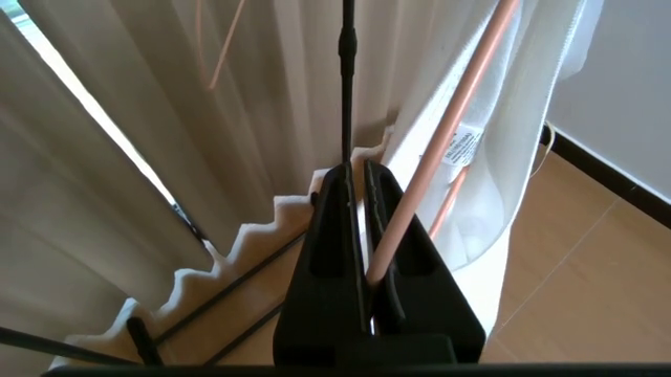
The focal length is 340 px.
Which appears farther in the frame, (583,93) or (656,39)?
(583,93)

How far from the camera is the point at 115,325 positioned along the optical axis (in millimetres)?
1057

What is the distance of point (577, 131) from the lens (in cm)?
130.0

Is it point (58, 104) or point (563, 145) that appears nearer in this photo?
point (58, 104)

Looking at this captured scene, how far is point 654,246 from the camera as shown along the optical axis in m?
1.179

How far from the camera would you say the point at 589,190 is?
132.2 cm

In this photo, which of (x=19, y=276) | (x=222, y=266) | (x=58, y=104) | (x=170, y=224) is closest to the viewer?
(x=58, y=104)

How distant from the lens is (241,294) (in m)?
1.142

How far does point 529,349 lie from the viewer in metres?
1.018

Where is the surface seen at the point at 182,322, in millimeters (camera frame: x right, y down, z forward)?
(-483, 432, 1092)

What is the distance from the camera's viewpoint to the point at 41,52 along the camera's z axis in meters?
0.487

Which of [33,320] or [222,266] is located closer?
[33,320]

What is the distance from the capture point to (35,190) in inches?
24.35

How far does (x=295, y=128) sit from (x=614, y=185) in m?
1.240

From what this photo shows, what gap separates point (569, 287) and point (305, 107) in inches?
41.35

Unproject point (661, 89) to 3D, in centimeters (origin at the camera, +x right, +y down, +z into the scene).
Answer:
(102.3, -31.1, 103.5)

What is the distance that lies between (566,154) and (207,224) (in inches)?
55.60

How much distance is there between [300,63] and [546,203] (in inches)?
43.11

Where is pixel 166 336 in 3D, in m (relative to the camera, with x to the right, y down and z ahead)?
(-0.527, 0.470, 1.069)

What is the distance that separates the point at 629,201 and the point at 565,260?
38.6 centimetres

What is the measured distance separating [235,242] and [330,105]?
1.987ft

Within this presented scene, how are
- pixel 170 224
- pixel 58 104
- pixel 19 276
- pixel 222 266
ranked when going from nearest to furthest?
pixel 58 104, pixel 19 276, pixel 170 224, pixel 222 266

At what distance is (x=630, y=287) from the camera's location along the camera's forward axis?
1.107 m
